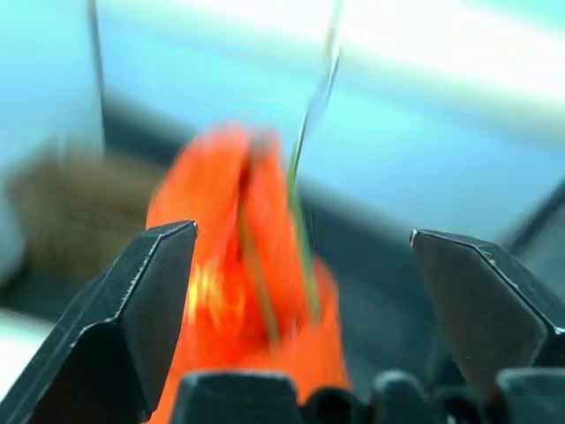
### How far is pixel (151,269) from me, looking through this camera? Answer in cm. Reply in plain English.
Along the camera's viewing axis, pixel (151,269) is 7.0 cm out.

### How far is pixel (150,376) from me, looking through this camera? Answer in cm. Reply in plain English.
Along the camera's viewing axis, pixel (150,376) is 6.8 cm out.

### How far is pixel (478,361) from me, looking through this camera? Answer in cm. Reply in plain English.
Along the camera's viewing axis, pixel (478,361) is 7.5 cm out.

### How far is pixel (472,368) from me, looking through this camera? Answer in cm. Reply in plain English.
Along the camera's viewing axis, pixel (472,368) is 7.6 cm out.

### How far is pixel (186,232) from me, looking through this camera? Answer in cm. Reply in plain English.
Along the camera's viewing axis, pixel (186,232) is 9.7 cm out.

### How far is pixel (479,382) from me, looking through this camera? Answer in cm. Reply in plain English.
Along the camera's viewing axis, pixel (479,382) is 7.3 cm out.

